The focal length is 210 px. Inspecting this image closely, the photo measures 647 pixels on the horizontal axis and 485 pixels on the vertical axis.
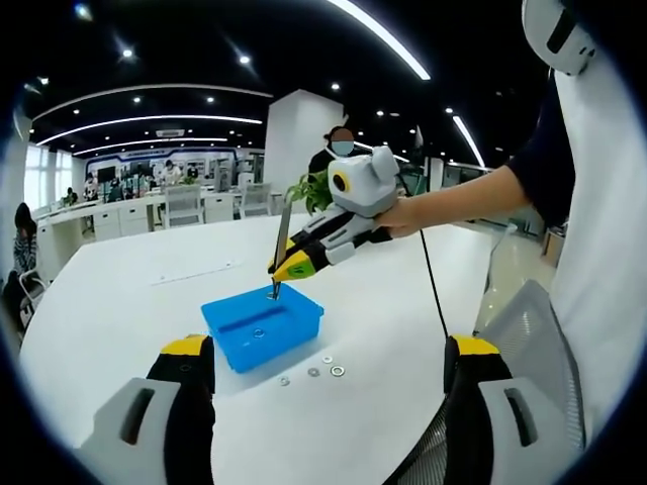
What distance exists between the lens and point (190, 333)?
0.934 feet

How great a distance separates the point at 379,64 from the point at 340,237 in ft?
10.808

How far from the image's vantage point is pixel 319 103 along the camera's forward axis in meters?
3.154

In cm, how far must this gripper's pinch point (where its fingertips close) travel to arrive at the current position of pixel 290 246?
16.4

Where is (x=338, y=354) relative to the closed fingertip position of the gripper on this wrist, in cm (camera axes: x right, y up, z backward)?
(1.3, -11.1, -18.1)

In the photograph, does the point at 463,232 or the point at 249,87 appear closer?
the point at 463,232

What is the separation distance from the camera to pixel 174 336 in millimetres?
265

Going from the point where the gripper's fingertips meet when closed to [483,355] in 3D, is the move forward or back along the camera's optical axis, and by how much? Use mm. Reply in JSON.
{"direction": "back", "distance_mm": 47}

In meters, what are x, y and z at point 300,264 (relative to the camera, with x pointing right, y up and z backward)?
(-0.030, -0.022, -0.233)

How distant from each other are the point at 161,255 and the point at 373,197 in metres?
0.707

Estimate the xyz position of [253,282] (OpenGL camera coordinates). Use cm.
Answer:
(-18.2, -9.4, -49.3)

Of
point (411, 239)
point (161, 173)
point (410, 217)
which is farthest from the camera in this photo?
point (161, 173)

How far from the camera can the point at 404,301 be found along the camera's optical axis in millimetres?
457

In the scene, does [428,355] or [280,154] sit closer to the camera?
[428,355]

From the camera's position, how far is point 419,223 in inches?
10.79

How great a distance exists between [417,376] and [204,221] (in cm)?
280.1

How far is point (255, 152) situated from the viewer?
540.7 cm

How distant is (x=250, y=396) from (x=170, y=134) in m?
6.256

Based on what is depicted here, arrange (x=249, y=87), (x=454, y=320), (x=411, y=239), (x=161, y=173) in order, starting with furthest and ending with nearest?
(x=161, y=173), (x=249, y=87), (x=411, y=239), (x=454, y=320)

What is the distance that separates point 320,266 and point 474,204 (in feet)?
0.724

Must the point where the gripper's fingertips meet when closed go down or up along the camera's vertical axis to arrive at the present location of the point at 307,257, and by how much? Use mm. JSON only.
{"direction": "up", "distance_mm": 44}

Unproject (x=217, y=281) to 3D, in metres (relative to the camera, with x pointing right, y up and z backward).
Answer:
(-0.270, -0.093, -0.471)

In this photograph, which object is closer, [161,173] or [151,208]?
[151,208]

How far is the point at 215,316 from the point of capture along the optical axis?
0.304 metres

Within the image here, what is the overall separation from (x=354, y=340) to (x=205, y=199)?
8.777 ft

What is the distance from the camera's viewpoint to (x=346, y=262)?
67.0cm

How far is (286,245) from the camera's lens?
0.264m
